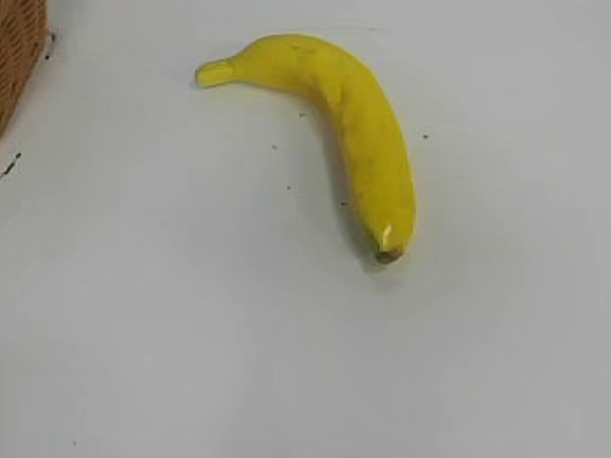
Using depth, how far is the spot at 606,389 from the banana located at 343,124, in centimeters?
18.5
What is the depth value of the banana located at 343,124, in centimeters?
47.6
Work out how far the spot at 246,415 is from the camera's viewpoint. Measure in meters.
0.400
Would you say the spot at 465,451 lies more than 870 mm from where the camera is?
no
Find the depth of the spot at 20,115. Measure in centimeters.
54.2
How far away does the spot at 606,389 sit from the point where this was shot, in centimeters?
39.6
